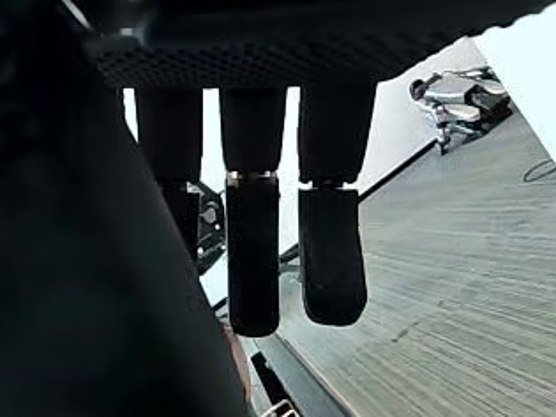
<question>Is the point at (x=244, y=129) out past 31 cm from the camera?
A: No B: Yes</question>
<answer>A</answer>
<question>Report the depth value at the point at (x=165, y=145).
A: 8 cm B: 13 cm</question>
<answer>B</answer>
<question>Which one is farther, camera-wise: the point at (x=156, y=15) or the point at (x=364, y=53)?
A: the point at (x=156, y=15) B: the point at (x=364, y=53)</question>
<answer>B</answer>
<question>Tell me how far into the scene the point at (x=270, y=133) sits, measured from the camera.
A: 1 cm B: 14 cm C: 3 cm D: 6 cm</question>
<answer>B</answer>
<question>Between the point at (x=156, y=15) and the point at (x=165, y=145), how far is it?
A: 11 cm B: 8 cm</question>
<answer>B</answer>
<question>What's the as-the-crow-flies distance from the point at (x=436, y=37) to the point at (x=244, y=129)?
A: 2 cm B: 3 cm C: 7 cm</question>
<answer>C</answer>
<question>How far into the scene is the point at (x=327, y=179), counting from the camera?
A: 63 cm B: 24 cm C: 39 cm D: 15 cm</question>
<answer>D</answer>
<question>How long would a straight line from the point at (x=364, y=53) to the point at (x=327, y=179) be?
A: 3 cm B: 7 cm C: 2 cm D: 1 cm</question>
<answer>B</answer>
